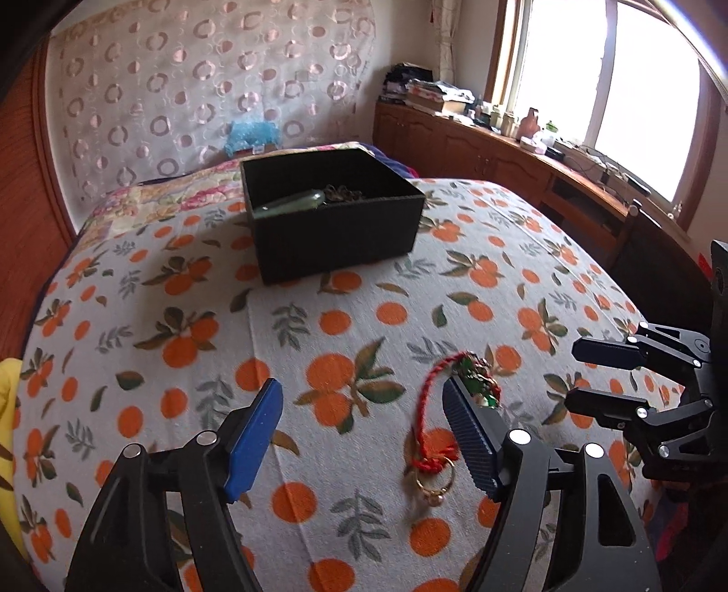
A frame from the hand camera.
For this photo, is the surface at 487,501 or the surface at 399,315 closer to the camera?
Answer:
That would be the surface at 487,501.
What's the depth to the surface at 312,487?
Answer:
Maybe 0.111m.
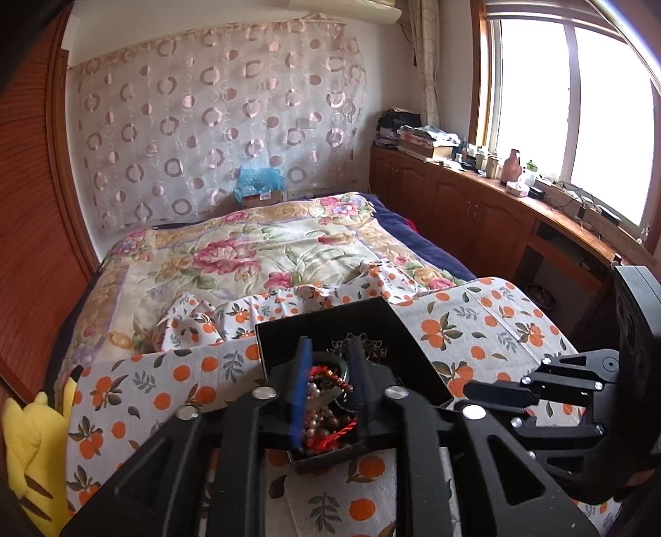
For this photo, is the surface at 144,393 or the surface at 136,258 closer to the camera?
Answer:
That would be the surface at 144,393.
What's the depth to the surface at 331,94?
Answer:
Maybe 1.563m.
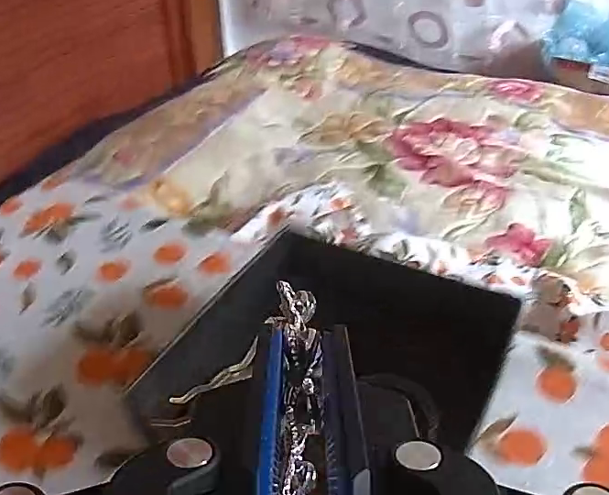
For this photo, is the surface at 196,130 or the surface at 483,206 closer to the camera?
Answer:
That would be the surface at 483,206.
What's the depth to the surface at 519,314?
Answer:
Maybe 0.229m.
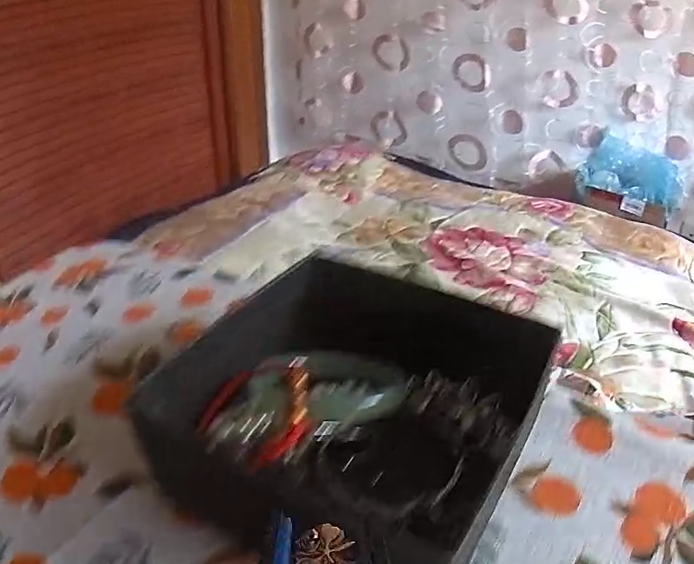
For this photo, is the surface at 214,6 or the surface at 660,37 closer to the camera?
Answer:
That would be the surface at 214,6.
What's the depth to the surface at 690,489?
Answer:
Maybe 0.199m.
